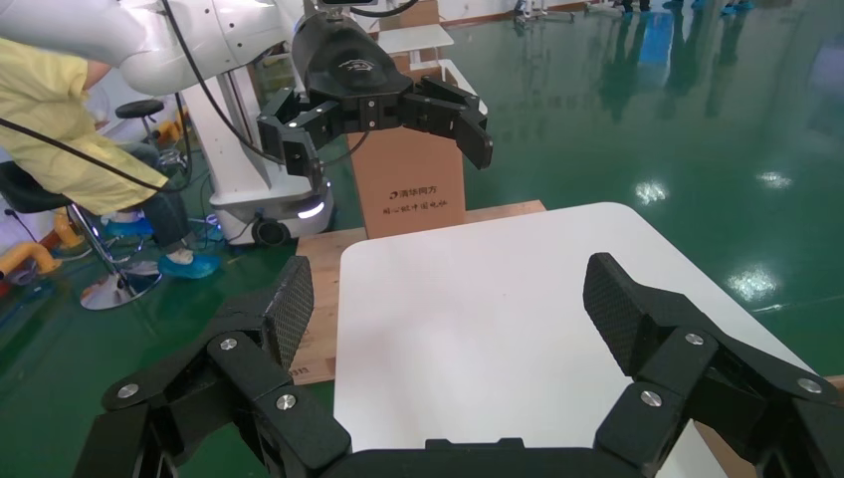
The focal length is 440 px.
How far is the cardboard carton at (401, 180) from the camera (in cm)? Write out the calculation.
Real size ≈ 32.1 cm
Opposite edges: (356, 188), (462, 171)
Size in the image = sqrt((462 - 356)^2 + (188 - 171)^2) = 107 px
Depth = focal length * real size / size in the image = 440 * 32.1 / 107 = 132.0 cm
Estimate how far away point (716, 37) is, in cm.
378.1
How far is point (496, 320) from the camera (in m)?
0.603
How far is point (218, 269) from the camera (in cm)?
203.5
